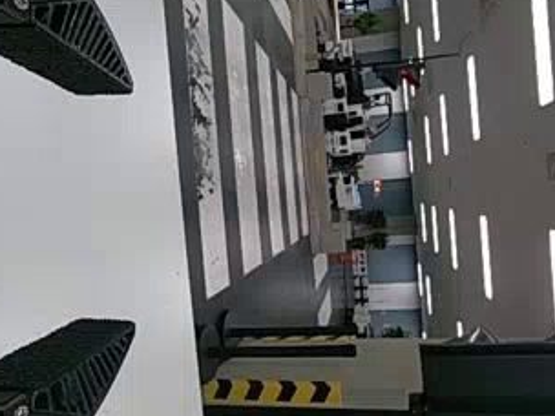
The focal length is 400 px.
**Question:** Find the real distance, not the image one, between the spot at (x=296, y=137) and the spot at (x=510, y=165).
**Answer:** 2.8 m

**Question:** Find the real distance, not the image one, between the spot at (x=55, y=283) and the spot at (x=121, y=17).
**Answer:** 0.3 m

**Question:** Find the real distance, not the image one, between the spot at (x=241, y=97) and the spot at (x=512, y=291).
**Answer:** 4.1 m

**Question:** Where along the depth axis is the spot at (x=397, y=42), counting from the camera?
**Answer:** 12.6 m

